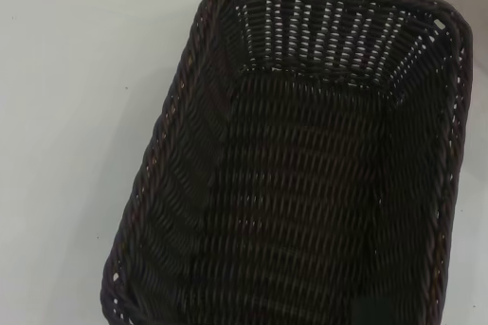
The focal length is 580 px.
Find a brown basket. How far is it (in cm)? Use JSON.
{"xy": [297, 182], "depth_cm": 47.0}
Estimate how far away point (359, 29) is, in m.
0.477
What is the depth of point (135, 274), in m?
0.357
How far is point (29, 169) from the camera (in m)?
0.488
